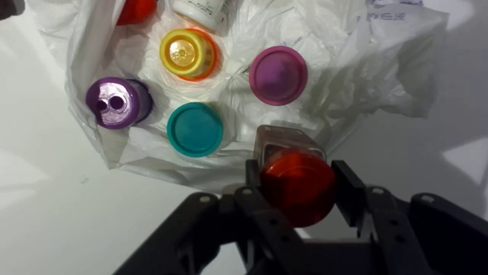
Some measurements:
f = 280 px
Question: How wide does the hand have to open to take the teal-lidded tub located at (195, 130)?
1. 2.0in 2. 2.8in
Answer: 1

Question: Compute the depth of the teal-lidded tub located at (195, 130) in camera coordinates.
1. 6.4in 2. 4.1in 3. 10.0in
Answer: 3

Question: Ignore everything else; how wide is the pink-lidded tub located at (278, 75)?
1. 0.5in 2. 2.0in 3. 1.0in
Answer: 2

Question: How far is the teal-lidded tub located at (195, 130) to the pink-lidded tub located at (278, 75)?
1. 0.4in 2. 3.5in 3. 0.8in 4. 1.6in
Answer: 2

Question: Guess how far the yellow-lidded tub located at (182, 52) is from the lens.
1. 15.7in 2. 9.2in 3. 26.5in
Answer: 2

